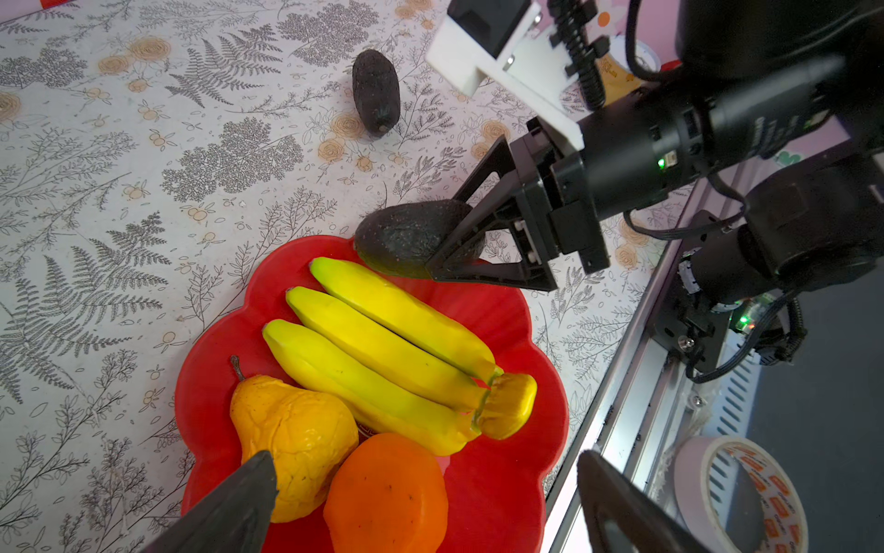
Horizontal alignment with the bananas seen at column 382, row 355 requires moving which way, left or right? Left, I think.
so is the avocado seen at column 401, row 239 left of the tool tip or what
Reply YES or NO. YES.
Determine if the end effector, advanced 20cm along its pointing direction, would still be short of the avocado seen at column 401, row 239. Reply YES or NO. NO.
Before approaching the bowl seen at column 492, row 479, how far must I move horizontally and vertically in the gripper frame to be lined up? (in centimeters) It's 4.1cm right and 12.6cm down.
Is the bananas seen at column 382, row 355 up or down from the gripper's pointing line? It's down.
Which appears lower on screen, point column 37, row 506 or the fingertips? Point column 37, row 506 is lower in the image.
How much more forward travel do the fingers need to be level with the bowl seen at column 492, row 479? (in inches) 2.9in.
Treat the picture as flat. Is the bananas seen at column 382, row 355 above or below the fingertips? The bananas seen at column 382, row 355 appears above the fingertips in the picture.
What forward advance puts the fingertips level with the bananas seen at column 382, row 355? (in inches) 4.5in or so.
